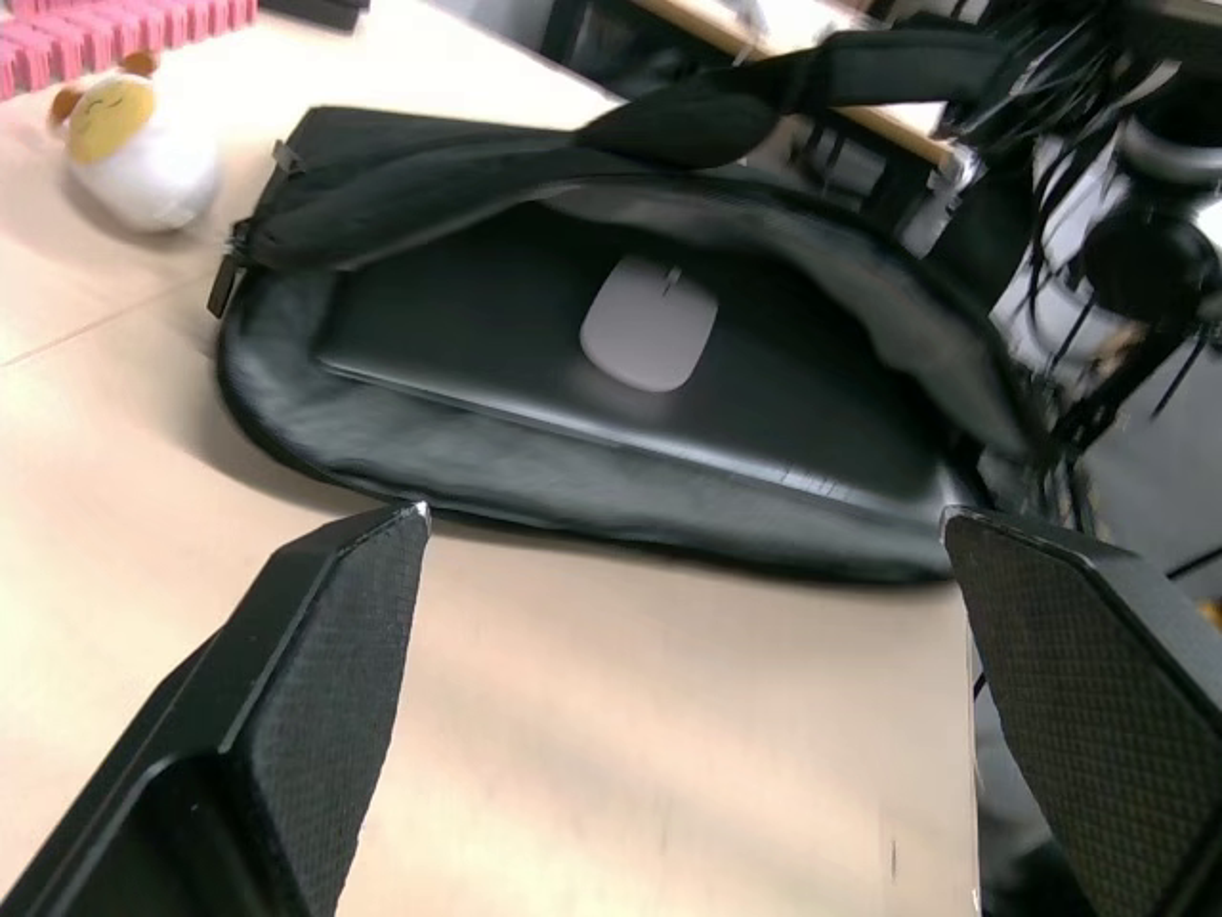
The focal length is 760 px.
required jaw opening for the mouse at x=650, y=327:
0.05 m.
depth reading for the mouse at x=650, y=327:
0.34 m.
